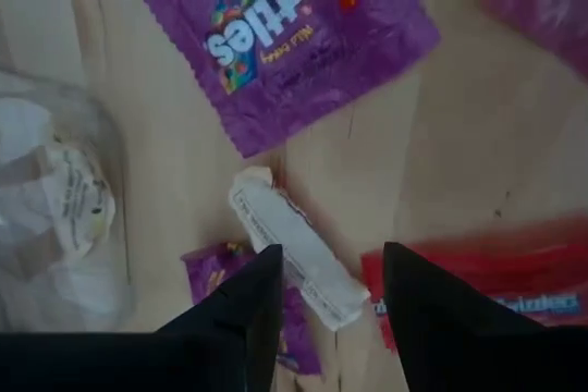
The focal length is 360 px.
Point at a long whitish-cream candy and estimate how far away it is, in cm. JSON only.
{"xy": [274, 222], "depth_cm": 13.9}
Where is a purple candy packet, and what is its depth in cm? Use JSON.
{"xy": [585, 28], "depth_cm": 9.5}
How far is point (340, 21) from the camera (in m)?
0.110
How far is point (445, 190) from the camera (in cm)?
12.6
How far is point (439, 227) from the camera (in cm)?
13.2
